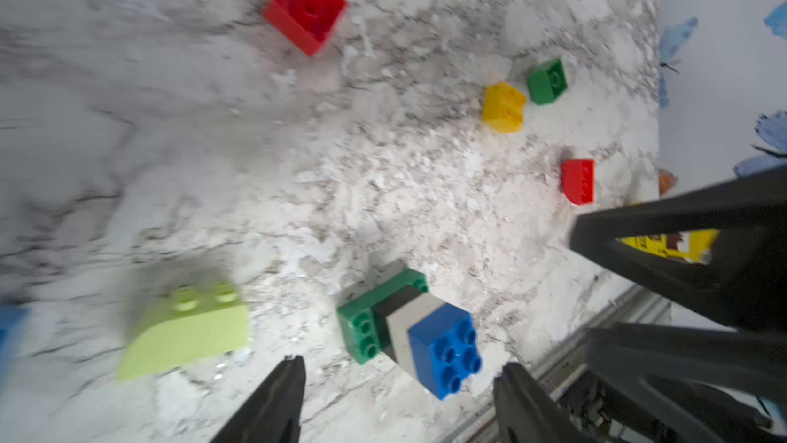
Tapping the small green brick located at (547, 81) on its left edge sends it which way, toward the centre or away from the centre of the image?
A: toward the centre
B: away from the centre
B
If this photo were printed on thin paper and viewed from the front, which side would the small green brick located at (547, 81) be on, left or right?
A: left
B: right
B
